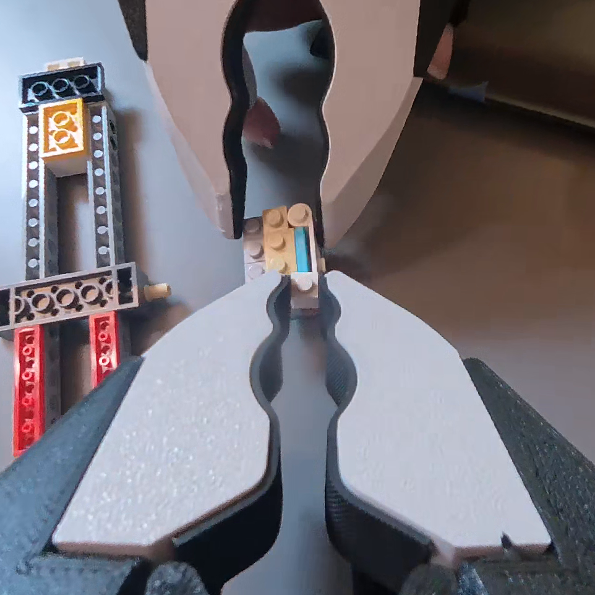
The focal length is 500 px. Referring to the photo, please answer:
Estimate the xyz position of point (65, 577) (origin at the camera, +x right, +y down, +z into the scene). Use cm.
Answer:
(-2.8, 3.4, 5.9)

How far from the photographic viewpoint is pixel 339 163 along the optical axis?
0.465 ft

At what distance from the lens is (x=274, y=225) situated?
156mm

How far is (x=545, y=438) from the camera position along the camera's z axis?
7.8 centimetres

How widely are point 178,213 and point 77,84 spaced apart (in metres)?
0.067

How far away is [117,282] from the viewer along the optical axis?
165mm

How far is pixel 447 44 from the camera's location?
0.561 feet

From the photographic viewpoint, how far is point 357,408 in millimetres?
84

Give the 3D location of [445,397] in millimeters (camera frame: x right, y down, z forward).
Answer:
(26, 18, 86)

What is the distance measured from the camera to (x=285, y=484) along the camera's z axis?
153 mm

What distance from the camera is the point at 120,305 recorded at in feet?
0.533

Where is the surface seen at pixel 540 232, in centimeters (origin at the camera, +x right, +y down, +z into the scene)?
(8.7, -2.3, 17.8)

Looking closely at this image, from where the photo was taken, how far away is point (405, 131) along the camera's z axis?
0.646 ft
